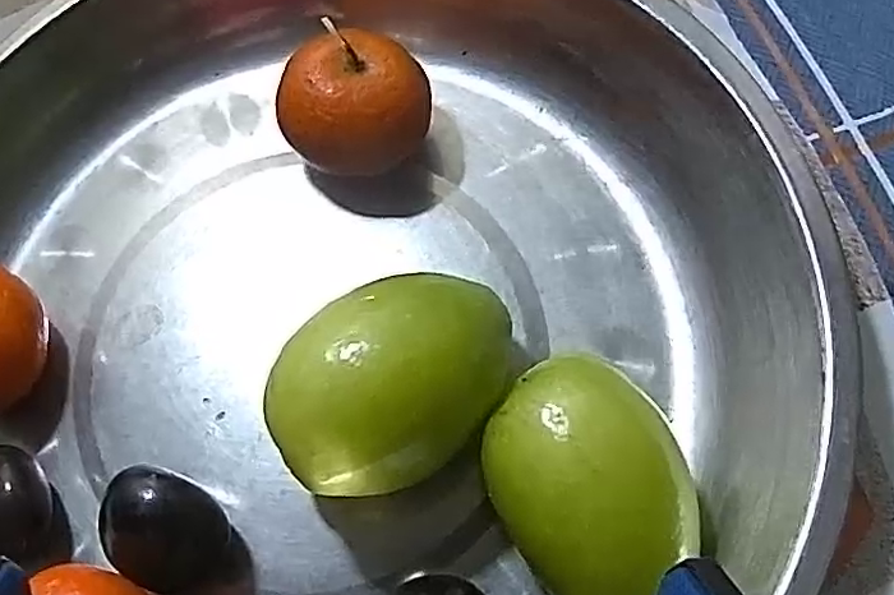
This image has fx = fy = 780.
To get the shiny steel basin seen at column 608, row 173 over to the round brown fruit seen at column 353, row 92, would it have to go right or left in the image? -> left
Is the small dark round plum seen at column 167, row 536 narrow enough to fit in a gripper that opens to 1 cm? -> no
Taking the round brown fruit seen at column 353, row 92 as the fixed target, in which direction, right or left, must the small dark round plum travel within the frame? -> right
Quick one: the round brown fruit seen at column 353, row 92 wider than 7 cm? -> no
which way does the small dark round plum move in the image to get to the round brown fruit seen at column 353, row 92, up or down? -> up
